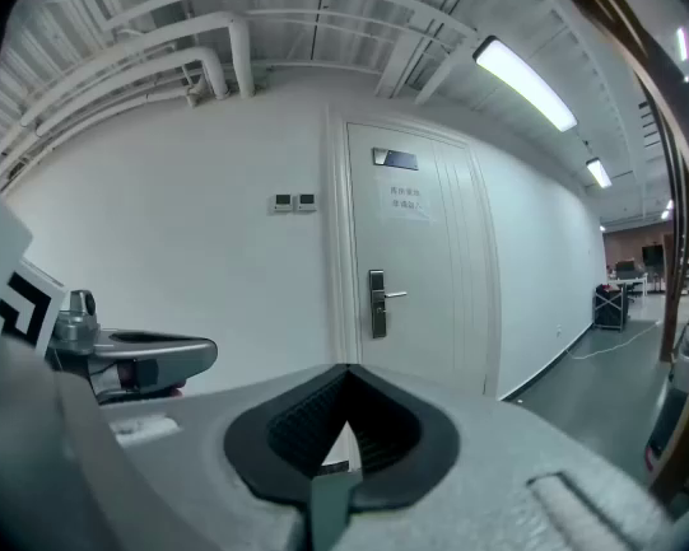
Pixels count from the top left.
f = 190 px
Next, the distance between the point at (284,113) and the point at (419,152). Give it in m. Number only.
0.807
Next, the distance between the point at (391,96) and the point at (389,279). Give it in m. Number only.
1.198
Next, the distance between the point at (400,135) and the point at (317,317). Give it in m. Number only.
1.126
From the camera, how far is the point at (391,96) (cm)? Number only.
95.2
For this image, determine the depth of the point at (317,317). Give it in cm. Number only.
84.0
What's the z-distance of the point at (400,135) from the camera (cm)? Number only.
96.5
